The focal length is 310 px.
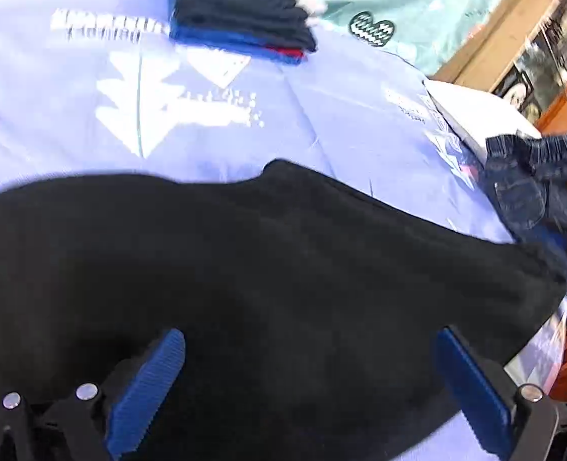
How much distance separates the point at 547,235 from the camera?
0.480 metres

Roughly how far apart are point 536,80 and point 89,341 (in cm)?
243.5

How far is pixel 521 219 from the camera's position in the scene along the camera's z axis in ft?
1.707

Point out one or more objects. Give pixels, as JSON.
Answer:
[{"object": "lavender bedsheet", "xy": [30, 96]}]

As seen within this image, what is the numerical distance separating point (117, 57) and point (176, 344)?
13.25 inches

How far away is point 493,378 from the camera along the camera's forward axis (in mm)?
66

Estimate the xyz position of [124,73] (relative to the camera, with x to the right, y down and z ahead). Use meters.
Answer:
(-0.177, -0.172, 0.276)

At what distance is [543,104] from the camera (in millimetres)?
1493

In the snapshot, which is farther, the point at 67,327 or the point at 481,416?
the point at 67,327

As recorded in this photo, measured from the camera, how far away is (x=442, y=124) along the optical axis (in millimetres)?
702

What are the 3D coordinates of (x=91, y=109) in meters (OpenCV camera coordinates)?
(-0.180, -0.112, 0.233)

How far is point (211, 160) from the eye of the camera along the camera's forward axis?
26.6 cm

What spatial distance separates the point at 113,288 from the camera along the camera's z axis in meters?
0.124

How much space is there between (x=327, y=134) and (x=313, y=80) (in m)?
0.137

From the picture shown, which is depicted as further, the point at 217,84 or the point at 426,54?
the point at 426,54

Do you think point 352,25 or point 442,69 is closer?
point 352,25

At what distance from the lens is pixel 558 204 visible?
1.570 feet

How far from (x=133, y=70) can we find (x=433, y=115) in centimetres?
69.7
